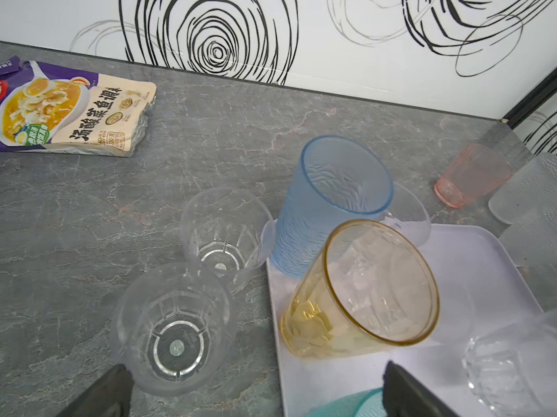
Query: Compute the distance from the fingertips to the tall blue tumbler seen at 342,162. Tell me briefly.
Result: Roughly 20.9 centimeters.
Query: 60 centimeters forward along the gripper axis — would that still leave it short of the food packet seen at 30,105?
Result: no
Query: the move, not forward, that aims the claw at the food packet seen at 30,105? Answer in a sentence.
Result: You'd go 29.1 centimeters to the left and 5.4 centimeters up.
